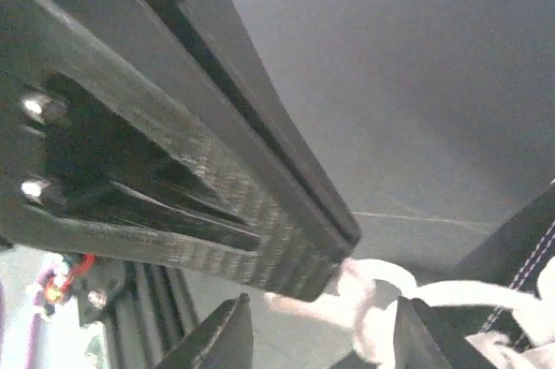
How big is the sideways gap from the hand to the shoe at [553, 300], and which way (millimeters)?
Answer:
About 69 millimeters to the right.
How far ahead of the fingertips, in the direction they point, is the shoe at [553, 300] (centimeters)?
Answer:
Still 2.5 centimeters.
